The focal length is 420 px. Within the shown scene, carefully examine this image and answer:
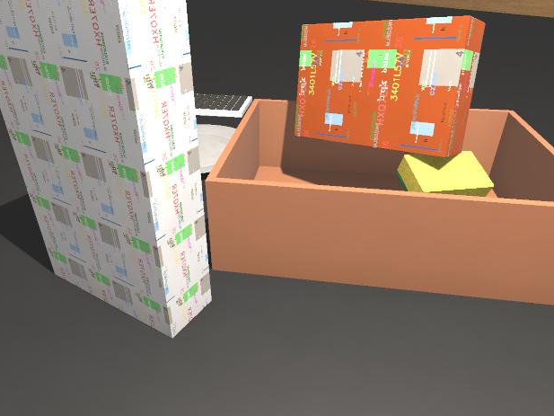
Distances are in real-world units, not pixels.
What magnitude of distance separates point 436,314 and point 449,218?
103 mm

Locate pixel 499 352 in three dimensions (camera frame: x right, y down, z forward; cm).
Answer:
(21.1, 13.7, 40.9)

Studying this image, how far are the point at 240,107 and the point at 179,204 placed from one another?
671 mm

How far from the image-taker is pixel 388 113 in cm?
54.2

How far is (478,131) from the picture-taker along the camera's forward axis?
672 mm

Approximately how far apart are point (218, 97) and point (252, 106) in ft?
1.40

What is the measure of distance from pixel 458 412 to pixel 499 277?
6.51 inches

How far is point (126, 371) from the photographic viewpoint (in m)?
0.38

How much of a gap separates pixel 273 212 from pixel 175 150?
0.476 feet

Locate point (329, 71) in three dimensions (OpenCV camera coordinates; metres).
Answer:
(0.070, -0.187, 0.583)

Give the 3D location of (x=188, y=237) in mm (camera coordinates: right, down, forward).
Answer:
(-83, 27, 389)

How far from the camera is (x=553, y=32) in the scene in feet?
6.84

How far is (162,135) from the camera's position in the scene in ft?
1.06

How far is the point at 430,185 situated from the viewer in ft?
1.67

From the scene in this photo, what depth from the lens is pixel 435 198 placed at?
420 millimetres

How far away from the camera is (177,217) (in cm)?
36.8

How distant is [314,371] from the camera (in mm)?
384

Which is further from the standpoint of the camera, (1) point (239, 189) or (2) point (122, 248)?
(1) point (239, 189)

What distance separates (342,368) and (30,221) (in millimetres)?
475

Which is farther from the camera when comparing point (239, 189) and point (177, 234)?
point (239, 189)
